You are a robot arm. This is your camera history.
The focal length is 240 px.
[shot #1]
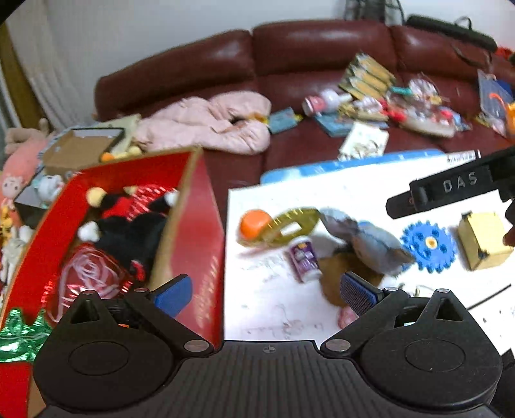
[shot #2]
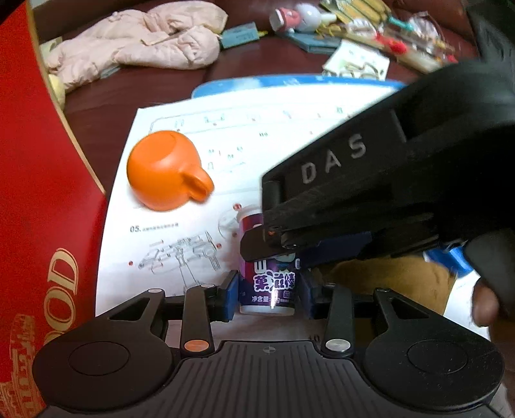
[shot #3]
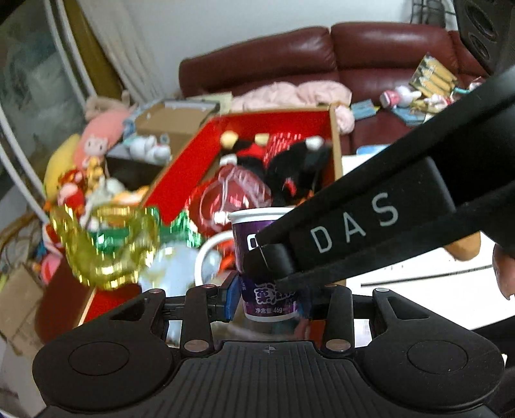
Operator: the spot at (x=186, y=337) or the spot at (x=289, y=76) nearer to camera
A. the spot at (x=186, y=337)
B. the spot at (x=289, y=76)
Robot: A. the spot at (x=186, y=337)
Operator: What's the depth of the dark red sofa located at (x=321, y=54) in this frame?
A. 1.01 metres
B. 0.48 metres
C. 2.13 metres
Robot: A. 1.01 metres
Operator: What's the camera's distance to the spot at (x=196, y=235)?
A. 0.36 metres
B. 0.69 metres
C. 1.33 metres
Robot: A. 0.36 metres
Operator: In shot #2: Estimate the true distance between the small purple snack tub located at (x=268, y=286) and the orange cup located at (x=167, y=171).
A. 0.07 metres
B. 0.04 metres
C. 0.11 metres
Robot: C. 0.11 metres
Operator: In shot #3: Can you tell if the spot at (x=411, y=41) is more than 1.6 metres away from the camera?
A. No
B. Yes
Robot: A. No
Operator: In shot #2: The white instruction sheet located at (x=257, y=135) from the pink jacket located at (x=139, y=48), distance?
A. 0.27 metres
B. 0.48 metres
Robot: B. 0.48 metres
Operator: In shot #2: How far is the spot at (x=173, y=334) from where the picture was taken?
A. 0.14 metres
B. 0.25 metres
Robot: A. 0.14 metres
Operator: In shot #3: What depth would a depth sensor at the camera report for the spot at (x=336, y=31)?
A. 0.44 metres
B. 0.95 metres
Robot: B. 0.95 metres
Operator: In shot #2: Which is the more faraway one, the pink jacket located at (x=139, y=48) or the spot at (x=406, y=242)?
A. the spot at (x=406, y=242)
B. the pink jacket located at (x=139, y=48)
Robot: B. the pink jacket located at (x=139, y=48)
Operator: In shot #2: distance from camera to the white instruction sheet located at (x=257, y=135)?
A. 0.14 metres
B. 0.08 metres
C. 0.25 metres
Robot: C. 0.25 metres
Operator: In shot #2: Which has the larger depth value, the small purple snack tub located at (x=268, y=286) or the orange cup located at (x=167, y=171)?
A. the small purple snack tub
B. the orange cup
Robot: B. the orange cup
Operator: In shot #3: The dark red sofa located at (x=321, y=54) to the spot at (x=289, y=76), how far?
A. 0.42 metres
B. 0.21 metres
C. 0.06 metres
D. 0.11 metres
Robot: B. 0.21 metres
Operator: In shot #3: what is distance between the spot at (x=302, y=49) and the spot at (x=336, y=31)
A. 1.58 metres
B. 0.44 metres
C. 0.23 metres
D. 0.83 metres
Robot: C. 0.23 metres
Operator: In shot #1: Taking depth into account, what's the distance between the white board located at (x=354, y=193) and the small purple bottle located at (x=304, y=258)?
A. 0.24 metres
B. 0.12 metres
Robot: A. 0.24 metres
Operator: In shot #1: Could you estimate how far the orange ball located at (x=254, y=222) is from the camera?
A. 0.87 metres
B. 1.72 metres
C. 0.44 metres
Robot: C. 0.44 metres
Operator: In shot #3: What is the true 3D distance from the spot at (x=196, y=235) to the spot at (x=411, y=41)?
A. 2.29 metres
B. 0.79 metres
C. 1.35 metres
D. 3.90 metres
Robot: C. 1.35 metres
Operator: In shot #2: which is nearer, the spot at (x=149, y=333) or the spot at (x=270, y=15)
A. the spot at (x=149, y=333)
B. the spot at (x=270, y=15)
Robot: A. the spot at (x=149, y=333)
